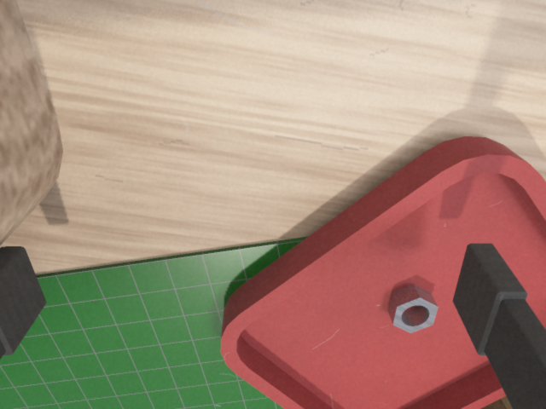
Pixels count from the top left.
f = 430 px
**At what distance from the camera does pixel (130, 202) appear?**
124 mm

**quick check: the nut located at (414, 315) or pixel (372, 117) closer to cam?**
pixel (372, 117)

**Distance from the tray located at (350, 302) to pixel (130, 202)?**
75 mm

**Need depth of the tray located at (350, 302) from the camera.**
139 mm

